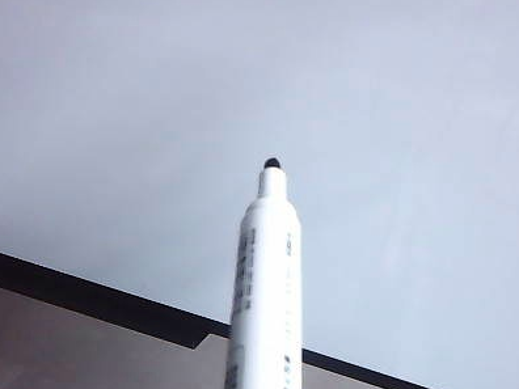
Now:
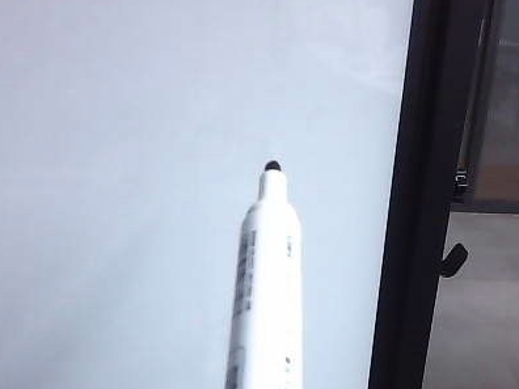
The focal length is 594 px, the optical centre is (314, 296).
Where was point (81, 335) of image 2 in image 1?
[341, 258]
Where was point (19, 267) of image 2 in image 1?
[309, 190]
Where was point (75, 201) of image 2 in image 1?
[376, 146]
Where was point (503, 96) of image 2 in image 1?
out of view
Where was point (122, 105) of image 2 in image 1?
[451, 69]
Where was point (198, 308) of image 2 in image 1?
[451, 264]
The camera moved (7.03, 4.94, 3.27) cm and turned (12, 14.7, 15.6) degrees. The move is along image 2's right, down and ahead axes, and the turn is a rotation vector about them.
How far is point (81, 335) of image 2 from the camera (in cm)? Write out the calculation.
Match in image 1: (341, 258)
Lens distortion: small
Corrected for the turn = (341, 258) rotated by (-12, -14.7, -15.6) degrees = (193, 398)
Shift in x = 193 - 81 = 112 px
Pixels from centre = 193 - 314 = -121 px
Depth = (focal length * move right - pixels from centre * move ahead) / shift = (594 * 7.03 - (-121) * 3.27) / 112 = (4175.82 - (-395.67)) / 112 = 4571.49 / 112 = 40.8 cm
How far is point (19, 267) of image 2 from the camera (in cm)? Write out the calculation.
Match in image 1: (309, 190)
Lens distortion: small
Corrected for the turn = (309, 190) rotated by (-12, -14.7, -15.6) degrees = (143, 340)
Shift in x = 143 - 19 = 124 px
Pixels from centre = 143 - 314 = -171 px
Depth = (focal length * move right - pixels from centre * move ahead) / shift = (594 * 7.03 - (-171) * 3.27) / 124 = (4175.82 - (-559.17)) / 124 = 4734.99 / 124 = 38.2 cm
